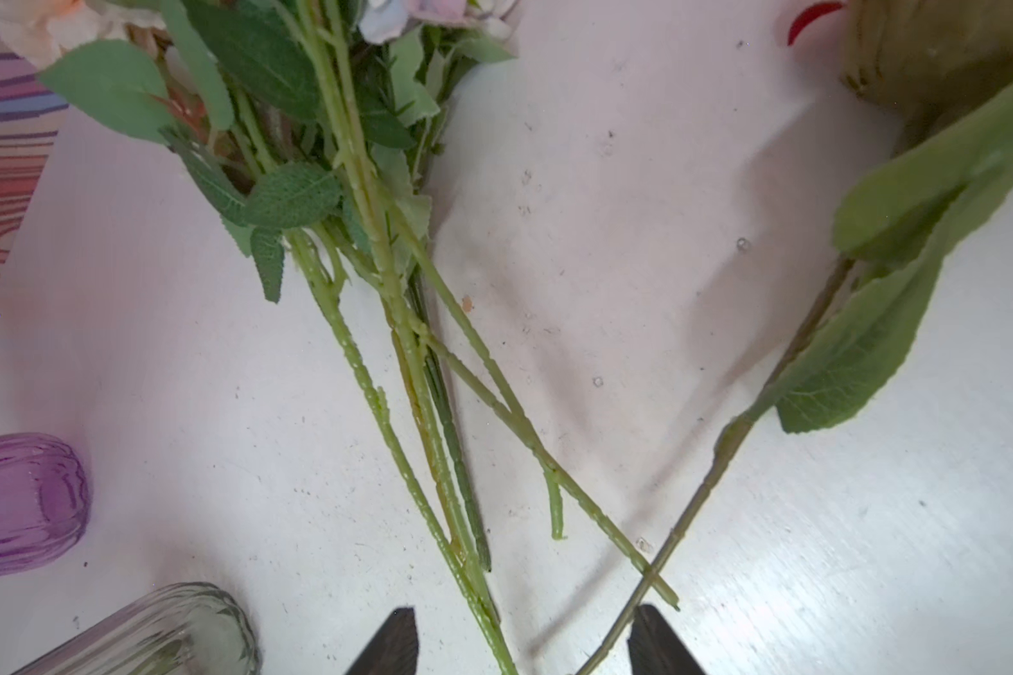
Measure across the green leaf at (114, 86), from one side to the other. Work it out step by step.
Real size ~ 3.6 cm
Edge pixels: (93, 119), (140, 48)
Size in pixels = sqrt((140 - 93)**2 + (119 - 48)**2) = 85 px
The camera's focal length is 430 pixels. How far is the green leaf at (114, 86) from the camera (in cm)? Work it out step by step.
Depth = focal length * real size / size in pixels = 430 * 3.6 / 85 = 18.2 cm
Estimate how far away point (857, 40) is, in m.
0.123
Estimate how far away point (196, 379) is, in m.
0.307
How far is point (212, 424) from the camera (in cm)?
30.2
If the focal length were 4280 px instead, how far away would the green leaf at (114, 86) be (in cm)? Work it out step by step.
Depth = focal length * real size / size in pixels = 4280 * 3.6 / 85 = 181.3 cm
